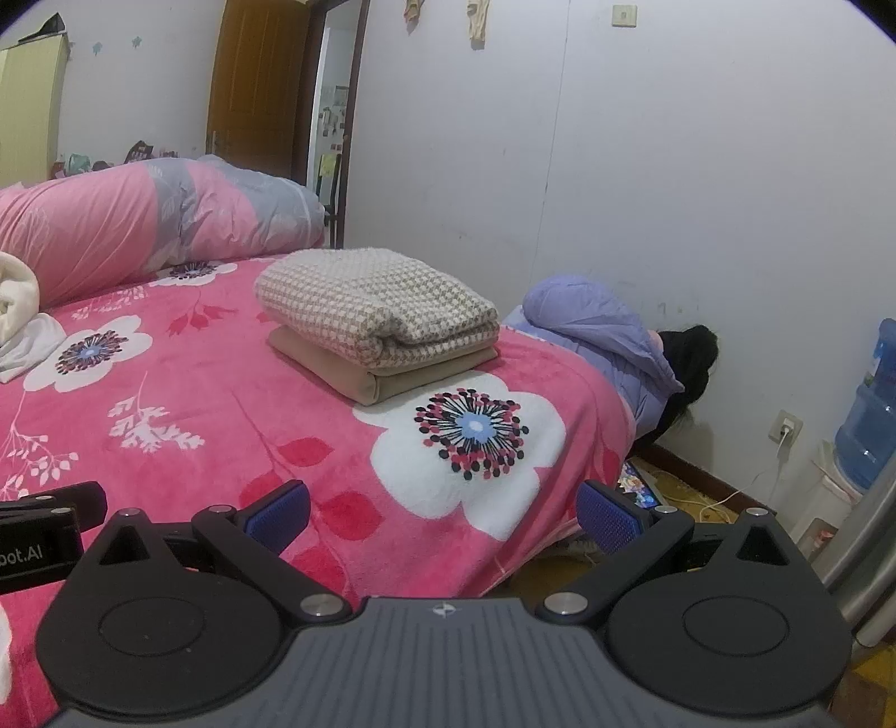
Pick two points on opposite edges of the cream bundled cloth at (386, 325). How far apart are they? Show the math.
Actual size ≈ 29.5 cm
Edge pixels: (279, 328), (498, 323)
Apparent size = √((498 − 279)² + (328 − 323)²) = 219 px
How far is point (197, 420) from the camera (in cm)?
38.4
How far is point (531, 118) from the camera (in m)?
1.19
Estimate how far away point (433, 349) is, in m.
0.47
